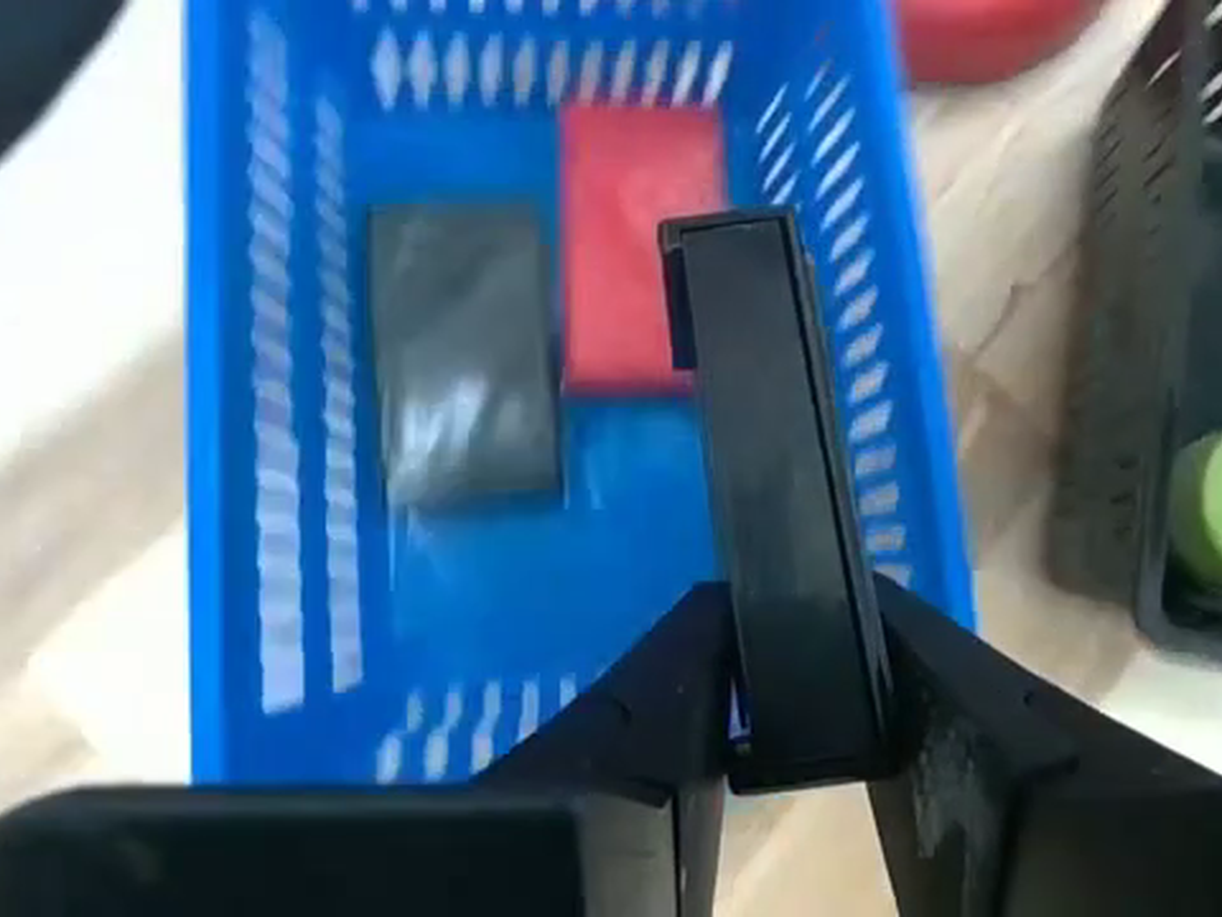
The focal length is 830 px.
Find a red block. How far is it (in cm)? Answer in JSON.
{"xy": [612, 243], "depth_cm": 17.0}
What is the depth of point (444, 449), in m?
0.161
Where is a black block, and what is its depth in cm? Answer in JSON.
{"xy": [775, 485], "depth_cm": 8.5}
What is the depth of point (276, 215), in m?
0.137
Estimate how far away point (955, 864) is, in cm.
7.3
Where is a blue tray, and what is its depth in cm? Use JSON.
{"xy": [306, 383], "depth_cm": 14.4}
